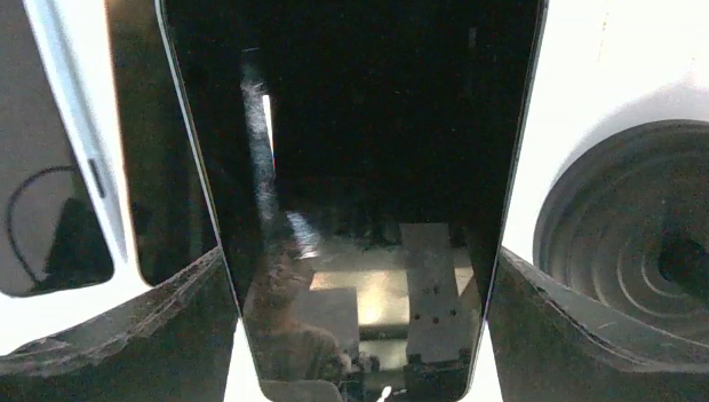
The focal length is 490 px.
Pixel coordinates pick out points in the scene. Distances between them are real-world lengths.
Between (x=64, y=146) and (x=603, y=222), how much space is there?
24.0 centimetres

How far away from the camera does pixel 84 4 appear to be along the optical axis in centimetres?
21.3

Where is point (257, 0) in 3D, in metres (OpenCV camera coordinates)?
(-0.016, -0.034, 0.083)

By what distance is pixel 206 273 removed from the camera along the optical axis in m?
0.119

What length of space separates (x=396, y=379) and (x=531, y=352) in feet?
0.197

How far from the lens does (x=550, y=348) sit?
9.3cm

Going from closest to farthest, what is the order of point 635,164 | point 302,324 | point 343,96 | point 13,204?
point 343,96, point 302,324, point 635,164, point 13,204

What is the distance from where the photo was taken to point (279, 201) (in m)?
0.108

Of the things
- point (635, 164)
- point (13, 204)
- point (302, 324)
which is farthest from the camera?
point (13, 204)

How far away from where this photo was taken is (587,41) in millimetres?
200

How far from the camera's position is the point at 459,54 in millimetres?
86

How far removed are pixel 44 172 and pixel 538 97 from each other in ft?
0.734

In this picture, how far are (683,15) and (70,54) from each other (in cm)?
26.0

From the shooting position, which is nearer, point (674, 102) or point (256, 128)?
point (256, 128)

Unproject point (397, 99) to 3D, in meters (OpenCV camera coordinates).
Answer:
(0.008, -0.019, 0.092)

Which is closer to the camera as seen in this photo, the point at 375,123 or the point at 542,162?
the point at 375,123

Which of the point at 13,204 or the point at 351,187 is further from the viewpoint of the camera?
the point at 13,204

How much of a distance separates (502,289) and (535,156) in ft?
0.357

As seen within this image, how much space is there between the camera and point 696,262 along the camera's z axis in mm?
193

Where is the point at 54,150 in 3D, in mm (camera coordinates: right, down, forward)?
(-135, -23, 223)

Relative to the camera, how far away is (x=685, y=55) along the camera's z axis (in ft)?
0.650

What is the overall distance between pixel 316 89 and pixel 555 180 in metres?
0.159

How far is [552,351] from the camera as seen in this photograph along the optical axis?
0.092 meters
